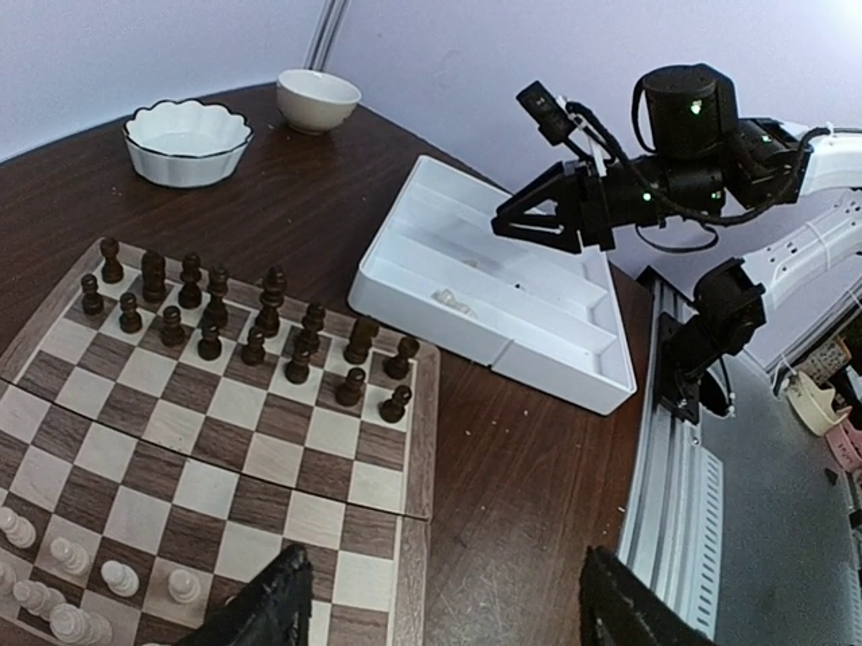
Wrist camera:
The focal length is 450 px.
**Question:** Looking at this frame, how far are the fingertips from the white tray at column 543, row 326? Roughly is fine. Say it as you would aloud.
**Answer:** thirty-eight centimetres

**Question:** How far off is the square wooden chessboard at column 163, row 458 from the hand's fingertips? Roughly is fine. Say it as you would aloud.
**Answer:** nineteen centimetres

